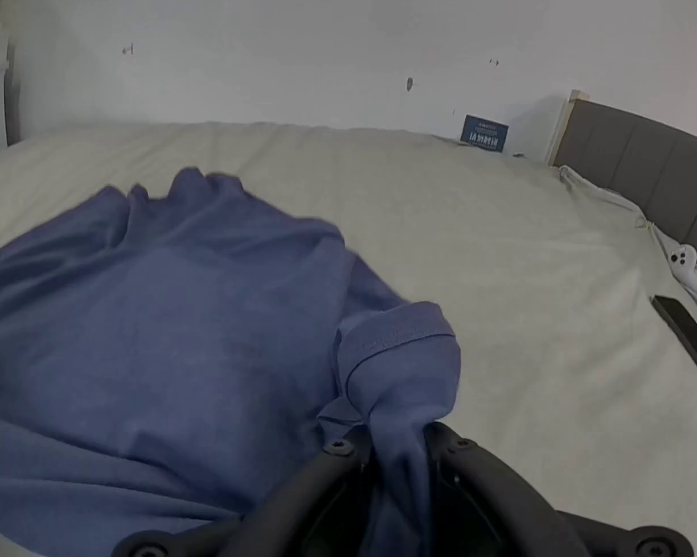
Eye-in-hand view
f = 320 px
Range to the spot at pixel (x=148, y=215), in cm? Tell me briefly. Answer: Maybe 28.9 centimetres.
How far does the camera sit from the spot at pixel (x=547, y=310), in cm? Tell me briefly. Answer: It's roughly 27.0 centimetres from the lens.
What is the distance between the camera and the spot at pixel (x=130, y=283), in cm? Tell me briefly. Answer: The depth is 21.6 centimetres.
